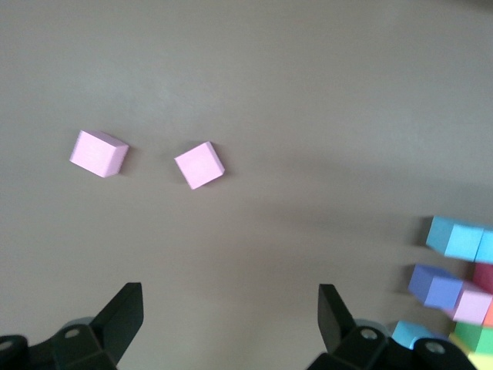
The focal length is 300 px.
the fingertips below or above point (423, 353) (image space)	above
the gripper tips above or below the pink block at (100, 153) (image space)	below
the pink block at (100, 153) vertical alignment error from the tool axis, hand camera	up: 91 mm
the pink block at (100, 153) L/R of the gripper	left
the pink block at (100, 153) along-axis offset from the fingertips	362 mm
